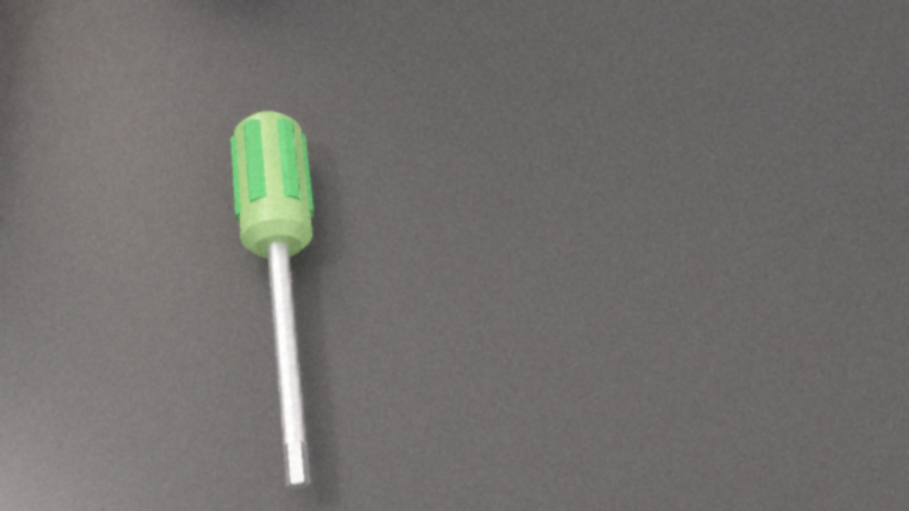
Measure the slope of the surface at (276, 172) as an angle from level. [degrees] 9
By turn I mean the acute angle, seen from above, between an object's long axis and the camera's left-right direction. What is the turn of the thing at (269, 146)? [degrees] 81
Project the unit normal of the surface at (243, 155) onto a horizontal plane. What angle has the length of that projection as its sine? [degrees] 52
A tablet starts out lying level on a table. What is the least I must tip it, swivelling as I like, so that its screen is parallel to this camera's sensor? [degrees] 29
